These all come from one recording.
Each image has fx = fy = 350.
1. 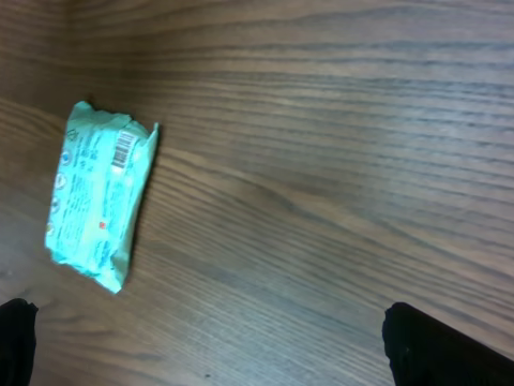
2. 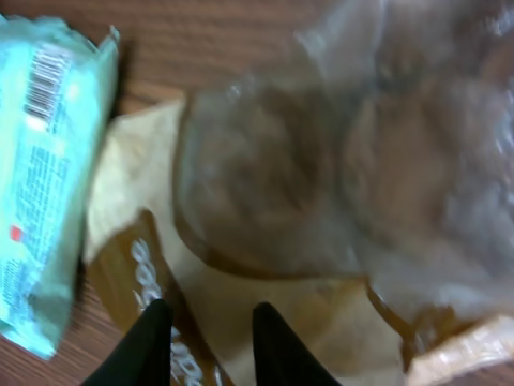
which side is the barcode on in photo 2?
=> Left
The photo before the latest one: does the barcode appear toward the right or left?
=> Left
